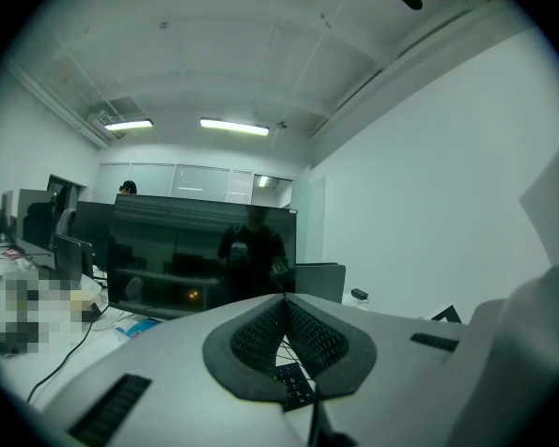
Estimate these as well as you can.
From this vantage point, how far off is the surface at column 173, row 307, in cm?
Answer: Approx. 33.4 centimeters
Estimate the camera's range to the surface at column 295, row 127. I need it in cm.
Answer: Approx. 362.4 centimeters
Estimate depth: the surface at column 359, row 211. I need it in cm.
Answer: Approx. 171.7 centimeters
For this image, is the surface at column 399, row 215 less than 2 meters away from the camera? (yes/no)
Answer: Yes
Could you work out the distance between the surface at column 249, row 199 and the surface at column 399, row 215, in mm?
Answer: Approx. 2936 millimeters
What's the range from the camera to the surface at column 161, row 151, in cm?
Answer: Approx. 274.7 centimeters
